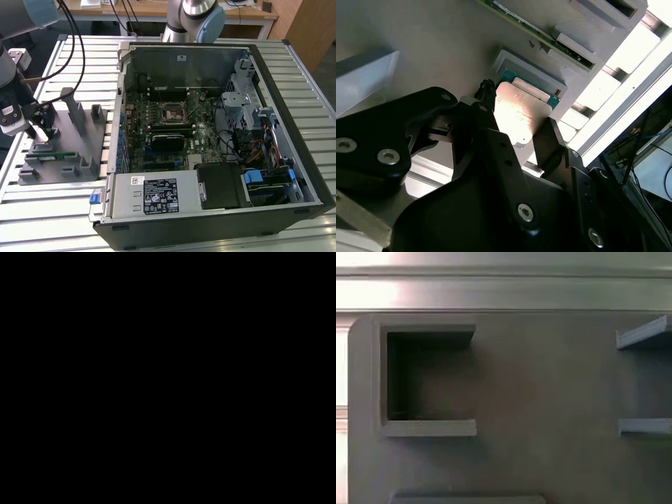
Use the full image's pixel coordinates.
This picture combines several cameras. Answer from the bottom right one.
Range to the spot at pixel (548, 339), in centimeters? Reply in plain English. In camera coordinates, the spot at pixel (548, 339) has a depth of 19.0 cm.
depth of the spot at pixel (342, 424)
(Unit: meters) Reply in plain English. Along the camera's viewing axis, the spot at pixel (342, 424) is 0.182 m out.
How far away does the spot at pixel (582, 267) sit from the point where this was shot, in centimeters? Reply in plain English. From the viewpoint of this photo, the spot at pixel (582, 267) is 20.1 cm away.
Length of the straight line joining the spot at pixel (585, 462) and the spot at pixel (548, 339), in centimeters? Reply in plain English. Between the spot at pixel (585, 462) and the spot at pixel (548, 339), the distance is 5.1 cm.
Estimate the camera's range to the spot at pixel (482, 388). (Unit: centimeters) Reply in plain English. The distance between the lens and the spot at pixel (482, 388) is 18.5 cm.
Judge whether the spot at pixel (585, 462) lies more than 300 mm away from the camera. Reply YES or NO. NO.
